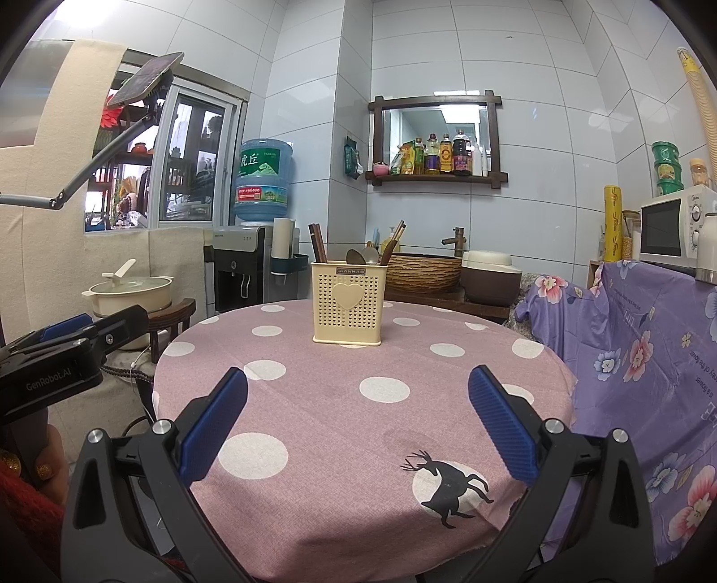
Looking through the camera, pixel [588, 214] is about 1002mm away.
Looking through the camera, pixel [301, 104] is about 1184mm away.
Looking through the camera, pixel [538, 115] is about 1016mm away.
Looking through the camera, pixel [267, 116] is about 1291mm away.
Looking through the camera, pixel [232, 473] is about 185mm away.
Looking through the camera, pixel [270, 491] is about 175mm away.
